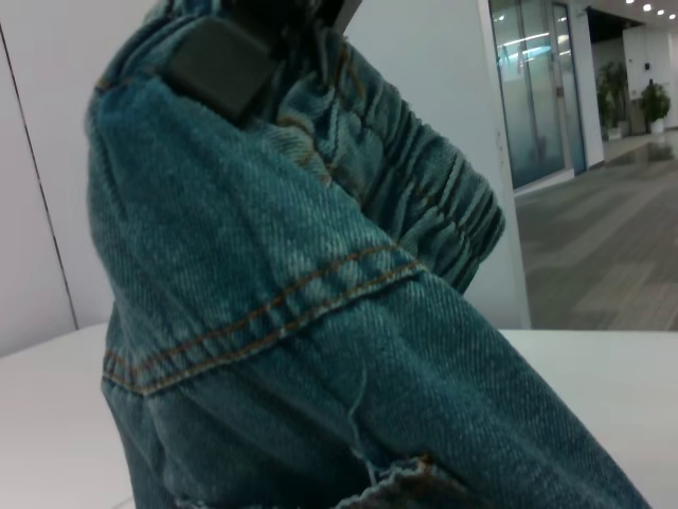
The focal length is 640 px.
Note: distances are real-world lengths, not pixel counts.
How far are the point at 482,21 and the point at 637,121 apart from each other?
4.230 meters

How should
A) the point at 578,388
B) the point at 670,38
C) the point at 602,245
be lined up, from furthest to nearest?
the point at 670,38
the point at 602,245
the point at 578,388

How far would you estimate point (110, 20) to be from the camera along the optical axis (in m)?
0.820

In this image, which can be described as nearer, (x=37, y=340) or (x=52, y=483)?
(x=52, y=483)

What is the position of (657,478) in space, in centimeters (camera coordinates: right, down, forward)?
(17.1, 11.7, 34.3)

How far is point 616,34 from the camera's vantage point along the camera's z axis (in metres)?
4.237

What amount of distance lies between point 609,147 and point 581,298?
248.0 cm

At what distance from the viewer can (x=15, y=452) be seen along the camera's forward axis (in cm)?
55.9

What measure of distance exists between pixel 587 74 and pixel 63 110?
4124 millimetres

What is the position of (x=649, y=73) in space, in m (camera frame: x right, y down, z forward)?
(2.066, -1.195, 4.241)

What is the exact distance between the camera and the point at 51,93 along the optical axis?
35.41 inches

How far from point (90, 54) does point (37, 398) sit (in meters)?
0.441

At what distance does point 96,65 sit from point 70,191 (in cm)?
19.1

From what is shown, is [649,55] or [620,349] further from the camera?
[649,55]

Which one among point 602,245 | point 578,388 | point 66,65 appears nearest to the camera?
point 578,388

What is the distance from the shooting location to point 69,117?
89.6cm

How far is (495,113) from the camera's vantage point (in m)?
0.621

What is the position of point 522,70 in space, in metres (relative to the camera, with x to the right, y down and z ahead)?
(1.283, -1.259, 4.382)

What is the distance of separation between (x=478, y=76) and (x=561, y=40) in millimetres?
4137

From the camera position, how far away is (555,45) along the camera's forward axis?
14.158ft

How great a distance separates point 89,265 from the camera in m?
0.961

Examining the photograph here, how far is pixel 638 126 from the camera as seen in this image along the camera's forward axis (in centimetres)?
433.9
